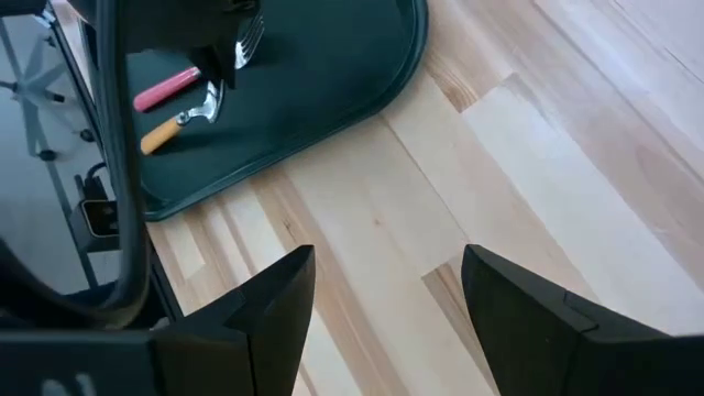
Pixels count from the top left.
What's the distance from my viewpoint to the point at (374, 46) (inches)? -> About 10.8 in
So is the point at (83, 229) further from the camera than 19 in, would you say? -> No
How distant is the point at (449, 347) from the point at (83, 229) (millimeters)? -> About 355 mm
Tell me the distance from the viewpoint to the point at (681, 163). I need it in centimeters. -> About 19.7 cm
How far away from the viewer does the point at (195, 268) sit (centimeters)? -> About 35.2 cm
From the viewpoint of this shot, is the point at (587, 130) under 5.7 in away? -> No
